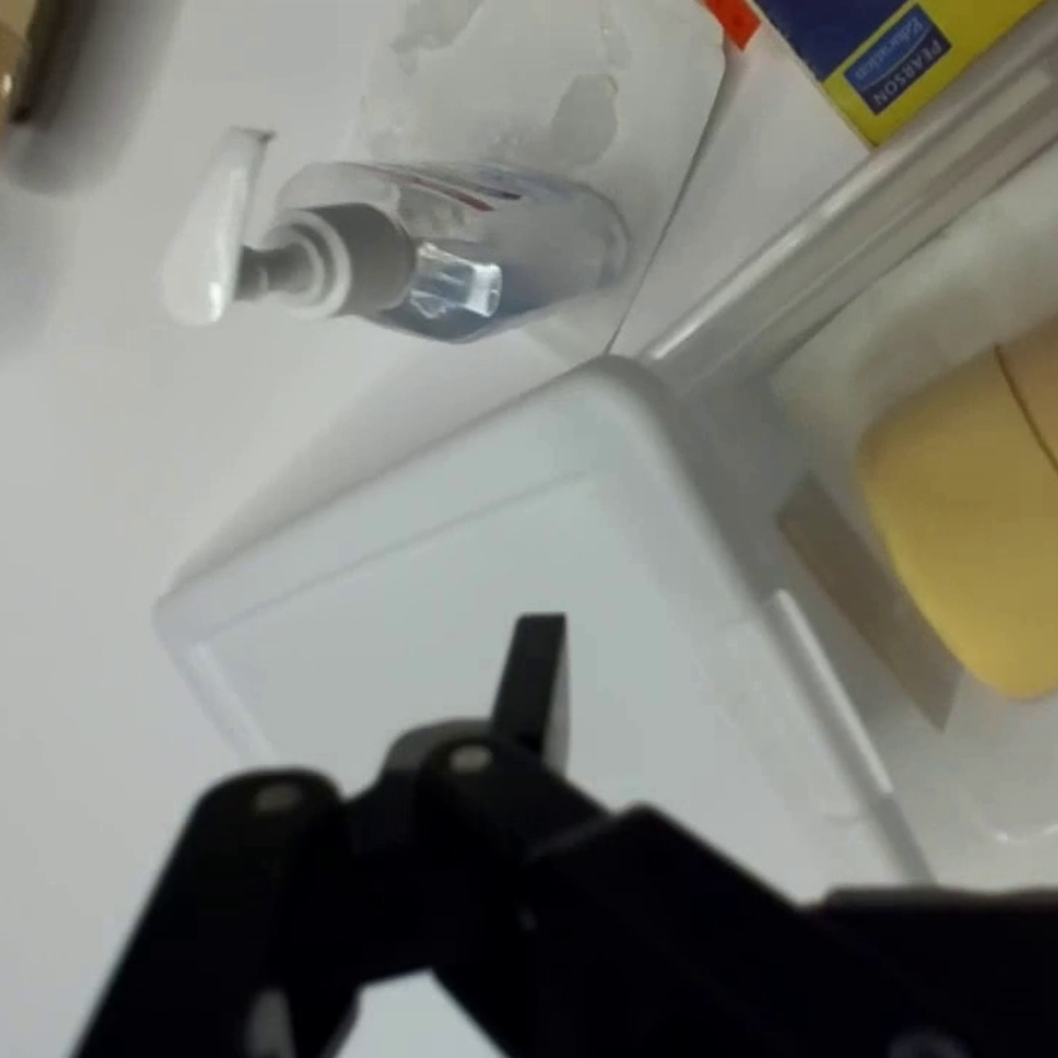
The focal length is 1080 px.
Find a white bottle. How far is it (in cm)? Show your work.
Position in the image: (444, 252)
Edges: (391, 326), (401, 166)
Size in the image = √((401 − 391)² + (326 − 166)²) = 160 px
Actual size ≈ 4.4 cm
Distance from the camera = focal length × actual size / size in the image = 1080 × 4.4 / 160 = 29.7 cm
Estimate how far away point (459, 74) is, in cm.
37.4
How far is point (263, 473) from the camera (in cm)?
46.0
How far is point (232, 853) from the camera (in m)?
0.099
